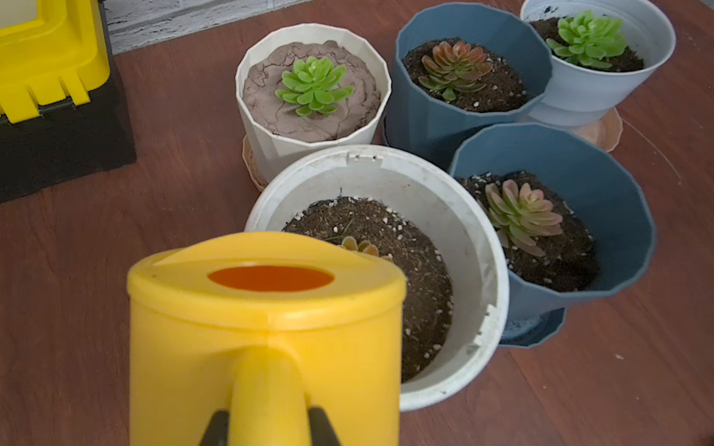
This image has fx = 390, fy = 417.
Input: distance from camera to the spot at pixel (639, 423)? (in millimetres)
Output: Approximately 394 mm
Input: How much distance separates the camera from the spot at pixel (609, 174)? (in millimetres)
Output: Approximately 349 mm
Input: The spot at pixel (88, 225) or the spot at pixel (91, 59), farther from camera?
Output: The spot at pixel (88, 225)
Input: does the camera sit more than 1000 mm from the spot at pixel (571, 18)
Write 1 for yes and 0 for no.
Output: 0
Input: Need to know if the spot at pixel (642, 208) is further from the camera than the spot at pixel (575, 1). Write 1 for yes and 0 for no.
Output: 0
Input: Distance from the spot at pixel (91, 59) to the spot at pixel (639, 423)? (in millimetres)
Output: Approximately 540 mm
